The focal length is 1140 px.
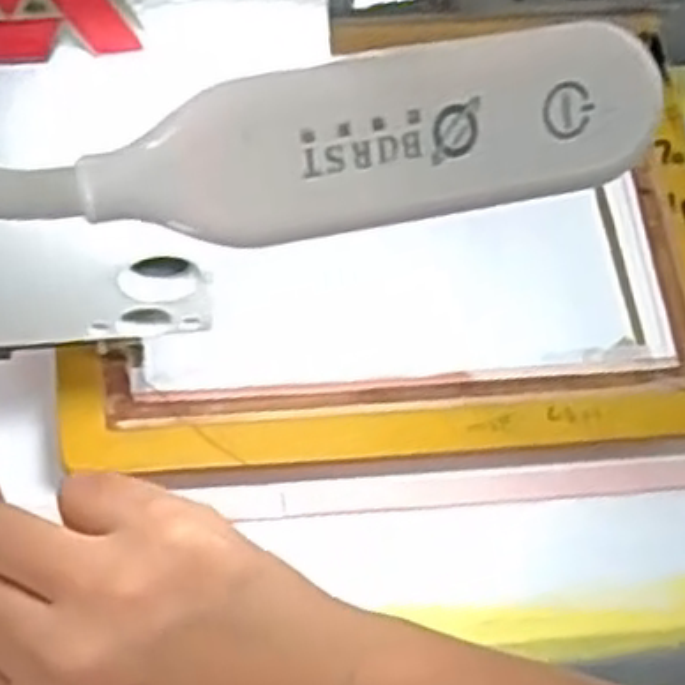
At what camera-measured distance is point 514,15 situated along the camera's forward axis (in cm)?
44.3

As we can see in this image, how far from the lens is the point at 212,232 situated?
0.659 ft

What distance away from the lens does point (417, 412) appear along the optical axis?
1.226 ft

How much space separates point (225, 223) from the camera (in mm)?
201

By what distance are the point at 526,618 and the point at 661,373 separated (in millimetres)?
97

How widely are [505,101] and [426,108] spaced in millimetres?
15

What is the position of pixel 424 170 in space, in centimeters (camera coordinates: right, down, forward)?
(1.4, -3.0, 21.1)

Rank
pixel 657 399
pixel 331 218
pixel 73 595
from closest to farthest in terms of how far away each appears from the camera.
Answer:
pixel 331 218 < pixel 73 595 < pixel 657 399

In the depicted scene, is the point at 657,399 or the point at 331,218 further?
the point at 657,399

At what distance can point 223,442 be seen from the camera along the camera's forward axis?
1.164 ft

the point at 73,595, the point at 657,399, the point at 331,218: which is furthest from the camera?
the point at 657,399

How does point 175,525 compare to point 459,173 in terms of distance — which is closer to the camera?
point 459,173

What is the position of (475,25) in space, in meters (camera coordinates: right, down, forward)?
(0.047, -0.113, 0.439)

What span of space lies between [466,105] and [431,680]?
14.4cm

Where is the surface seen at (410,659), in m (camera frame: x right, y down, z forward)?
(0.017, 0.080, 0.284)

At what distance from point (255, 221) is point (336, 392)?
0.18 m

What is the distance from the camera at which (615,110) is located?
8.70 inches

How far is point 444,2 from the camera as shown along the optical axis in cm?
44.0

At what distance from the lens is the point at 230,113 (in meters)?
0.20

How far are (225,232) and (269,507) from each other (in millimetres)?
181

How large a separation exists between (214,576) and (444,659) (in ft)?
0.21

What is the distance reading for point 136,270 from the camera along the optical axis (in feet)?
0.92
